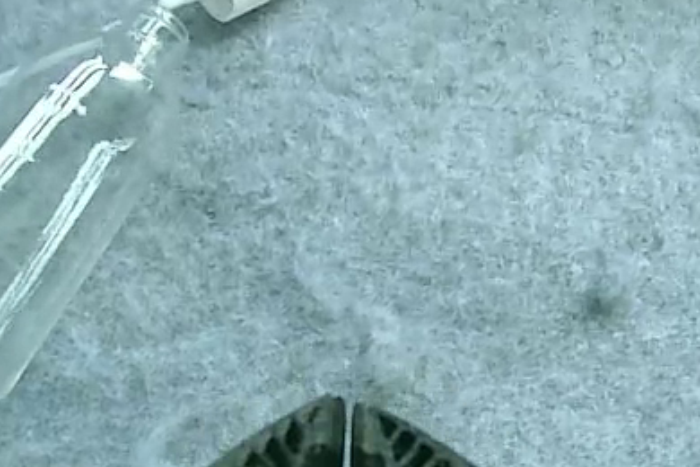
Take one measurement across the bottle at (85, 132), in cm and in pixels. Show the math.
Real size ≈ 4.5 cm
Edge pixels: (13, 80), (147, 177)
Size in the image = sqrt((147 - 13)^2 + (177 - 80)^2) = 165 px
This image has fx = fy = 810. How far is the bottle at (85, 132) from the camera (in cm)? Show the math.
Distance from the camera = focal length * real size / size in the image = 810 * 4.5 / 165 = 22.1 cm
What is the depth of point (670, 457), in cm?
27.2
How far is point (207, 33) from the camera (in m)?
0.257
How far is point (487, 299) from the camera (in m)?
0.263
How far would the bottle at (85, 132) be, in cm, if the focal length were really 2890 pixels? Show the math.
Distance from the camera = focal length * real size / size in the image = 2890 * 4.5 / 165 = 78.8 cm
